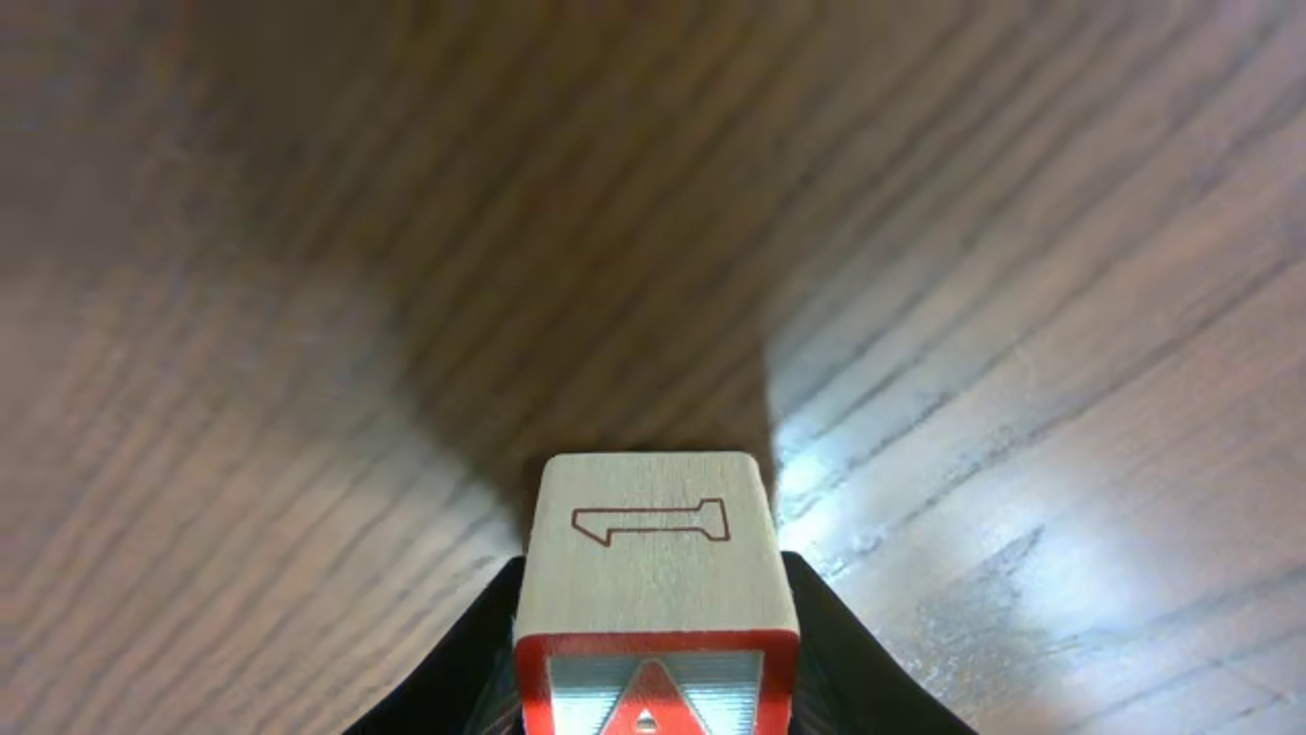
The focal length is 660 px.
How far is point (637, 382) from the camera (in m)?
0.087
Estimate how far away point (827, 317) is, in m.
0.083
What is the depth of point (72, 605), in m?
0.102
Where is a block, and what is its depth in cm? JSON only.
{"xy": [656, 629], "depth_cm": 6.8}
